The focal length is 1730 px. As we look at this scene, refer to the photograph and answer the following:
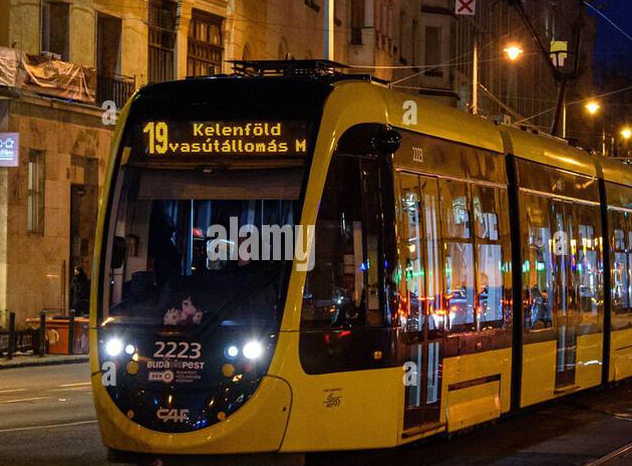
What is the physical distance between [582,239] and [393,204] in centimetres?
773

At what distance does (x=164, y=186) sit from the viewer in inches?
589

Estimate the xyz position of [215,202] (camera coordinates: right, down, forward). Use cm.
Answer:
(-86, -26, 1479)

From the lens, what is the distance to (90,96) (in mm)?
44073

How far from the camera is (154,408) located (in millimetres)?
14354

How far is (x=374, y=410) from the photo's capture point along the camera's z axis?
1522 cm

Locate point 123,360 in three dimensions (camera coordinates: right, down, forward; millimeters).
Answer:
(-1616, 1067, 14499)

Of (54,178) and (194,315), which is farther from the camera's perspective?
(54,178)

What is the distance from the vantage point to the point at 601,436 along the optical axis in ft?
63.8

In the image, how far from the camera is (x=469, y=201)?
18.3 m

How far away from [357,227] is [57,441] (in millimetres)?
4771

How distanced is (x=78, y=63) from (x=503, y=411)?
26.7 meters

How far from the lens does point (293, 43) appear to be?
57087 millimetres

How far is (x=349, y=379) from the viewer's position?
14913 mm

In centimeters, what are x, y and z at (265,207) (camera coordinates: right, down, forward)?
(-43, -22, 1474)

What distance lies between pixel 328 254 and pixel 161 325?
157cm

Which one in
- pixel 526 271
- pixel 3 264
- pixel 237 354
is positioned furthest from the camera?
pixel 3 264

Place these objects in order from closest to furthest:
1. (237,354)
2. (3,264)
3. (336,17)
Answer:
(237,354) < (3,264) < (336,17)

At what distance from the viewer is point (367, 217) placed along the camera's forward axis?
15262mm

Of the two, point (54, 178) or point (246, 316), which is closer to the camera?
point (246, 316)

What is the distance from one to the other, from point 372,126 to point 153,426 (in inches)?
134

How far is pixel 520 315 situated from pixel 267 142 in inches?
227

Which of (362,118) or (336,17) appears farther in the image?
(336,17)
